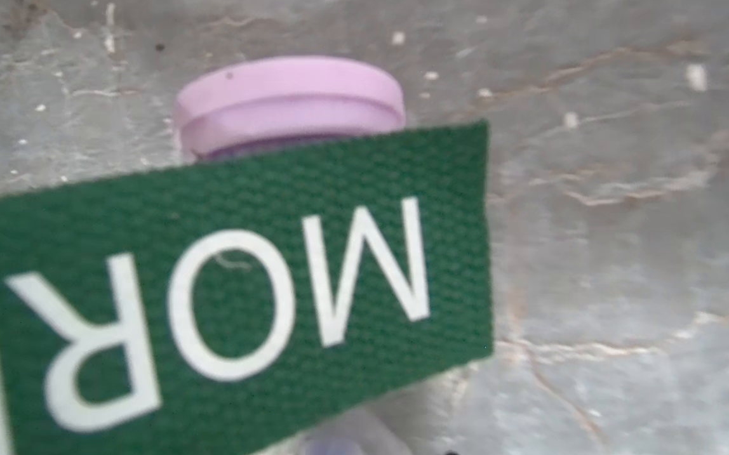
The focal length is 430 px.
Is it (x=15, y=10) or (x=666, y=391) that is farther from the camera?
(x=666, y=391)

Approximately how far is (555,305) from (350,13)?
3.48 inches

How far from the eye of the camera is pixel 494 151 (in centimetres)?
11.1

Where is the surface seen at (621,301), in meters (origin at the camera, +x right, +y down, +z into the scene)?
(0.069, 0.019, 0.118)

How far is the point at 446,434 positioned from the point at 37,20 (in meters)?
0.146

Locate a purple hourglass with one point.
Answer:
[290,101]

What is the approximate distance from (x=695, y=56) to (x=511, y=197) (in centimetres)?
5.5

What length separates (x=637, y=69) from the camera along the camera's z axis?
0.360ft

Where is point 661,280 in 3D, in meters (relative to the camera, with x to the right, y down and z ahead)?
(0.079, 0.013, 0.118)

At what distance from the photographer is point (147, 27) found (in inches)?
4.04

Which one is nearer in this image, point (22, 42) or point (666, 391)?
point (22, 42)

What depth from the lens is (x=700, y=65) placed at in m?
0.110

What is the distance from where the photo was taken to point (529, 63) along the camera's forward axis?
10.8 centimetres

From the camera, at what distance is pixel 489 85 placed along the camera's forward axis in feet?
0.356

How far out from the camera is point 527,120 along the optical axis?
0.361ft

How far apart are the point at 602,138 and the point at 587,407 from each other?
0.069 meters

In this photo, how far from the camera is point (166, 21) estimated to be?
4.04 inches
